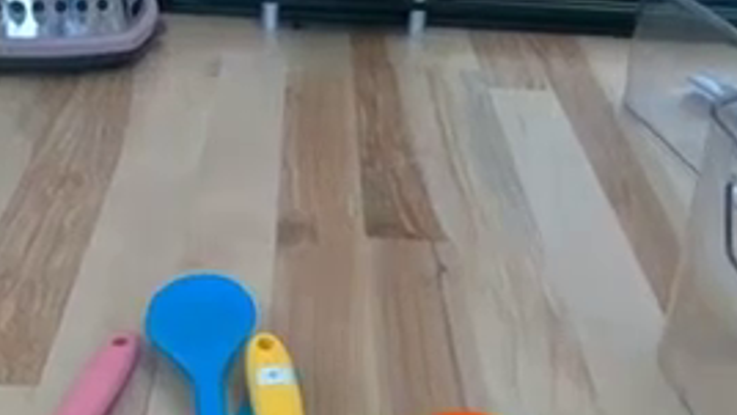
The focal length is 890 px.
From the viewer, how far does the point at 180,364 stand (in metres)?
0.325

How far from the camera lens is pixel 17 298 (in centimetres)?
37.4

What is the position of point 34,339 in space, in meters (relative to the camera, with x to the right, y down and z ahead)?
(-0.136, 0.053, 0.352)

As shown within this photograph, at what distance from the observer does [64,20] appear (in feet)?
1.872

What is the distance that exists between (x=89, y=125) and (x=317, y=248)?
175 millimetres

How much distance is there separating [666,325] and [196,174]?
24.5 centimetres

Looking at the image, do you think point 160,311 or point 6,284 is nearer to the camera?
point 160,311

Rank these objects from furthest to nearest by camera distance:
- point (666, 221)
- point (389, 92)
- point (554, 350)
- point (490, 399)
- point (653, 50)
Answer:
point (653, 50), point (389, 92), point (666, 221), point (554, 350), point (490, 399)

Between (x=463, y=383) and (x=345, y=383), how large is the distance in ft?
0.156

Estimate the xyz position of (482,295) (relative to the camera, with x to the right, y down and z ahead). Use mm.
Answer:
(51, 40, 406)

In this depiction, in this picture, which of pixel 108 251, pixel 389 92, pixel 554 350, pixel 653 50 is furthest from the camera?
pixel 653 50

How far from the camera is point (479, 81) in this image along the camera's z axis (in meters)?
0.614

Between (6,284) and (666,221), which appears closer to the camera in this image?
(6,284)

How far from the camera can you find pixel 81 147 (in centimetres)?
49.1

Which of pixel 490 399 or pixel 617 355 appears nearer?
pixel 490 399

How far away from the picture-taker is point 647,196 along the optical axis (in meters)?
0.500

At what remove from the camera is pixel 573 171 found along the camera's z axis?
0.514 m

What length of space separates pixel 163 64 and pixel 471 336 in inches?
12.42

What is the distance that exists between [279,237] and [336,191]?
0.054 metres

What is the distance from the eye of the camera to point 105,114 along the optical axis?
52.9 centimetres

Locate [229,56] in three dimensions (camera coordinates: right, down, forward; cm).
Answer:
(-9.5, -10.1, 61.7)

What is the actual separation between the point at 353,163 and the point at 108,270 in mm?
160

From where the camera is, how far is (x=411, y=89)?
592 millimetres
